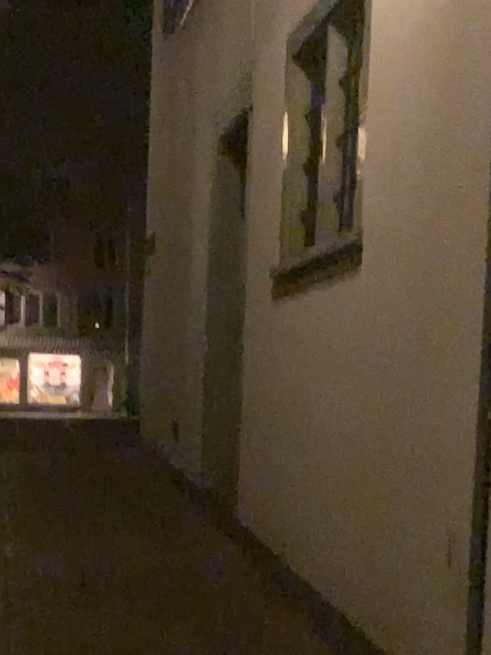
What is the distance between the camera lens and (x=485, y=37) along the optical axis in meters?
4.22

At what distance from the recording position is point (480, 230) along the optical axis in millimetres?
4227

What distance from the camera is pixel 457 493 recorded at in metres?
4.17

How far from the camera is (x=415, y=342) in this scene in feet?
15.4
